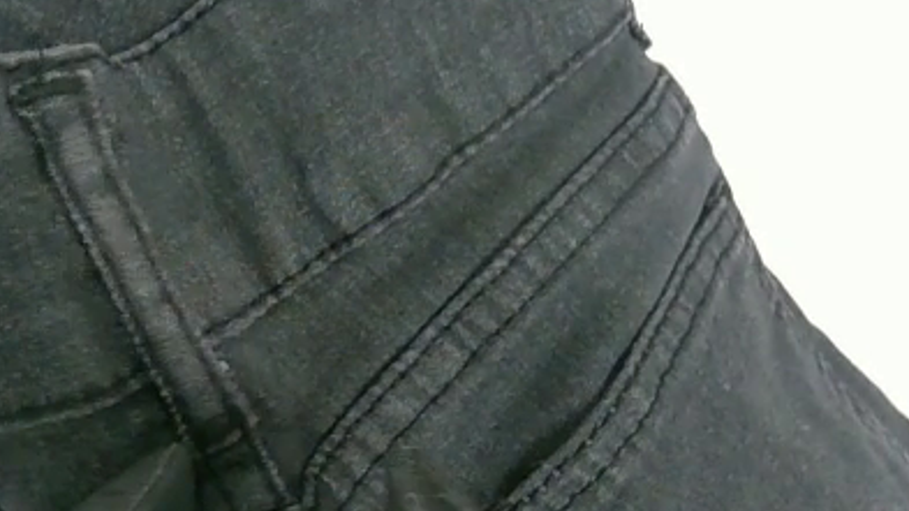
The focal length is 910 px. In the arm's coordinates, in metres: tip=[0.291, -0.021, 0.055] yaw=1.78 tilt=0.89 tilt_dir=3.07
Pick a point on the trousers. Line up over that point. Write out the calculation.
Trousers: at (75, 227)
Spot straight below the gripper: (268, 457)
Gap right in the image: about -0.033 m
Gap up in the image: about 0.039 m
Image right, in the arm's axes = (cos(yaw), sin(yaw)) = (cos(1.78), sin(1.78)) = (-0.208, 0.978)
Image up, in the arm's axes = (-sin(yaw), cos(yaw)) = (-0.978, -0.208)
Move = gap right * image right + gap up * image up = -0.033 * (-0.208, 0.978) + 0.039 * (-0.978, -0.208) = (-0.031, -0.040) m
Goal = tip + move = (0.291, -0.021) + (-0.031, -0.040) = (0.260, -0.061) m
Distance to move = sqrt((-0.031)^2 + (-0.040)^2) = 0.051 m
Lined up already (within 0.02 m)? 0.051 >= 0.02, so no
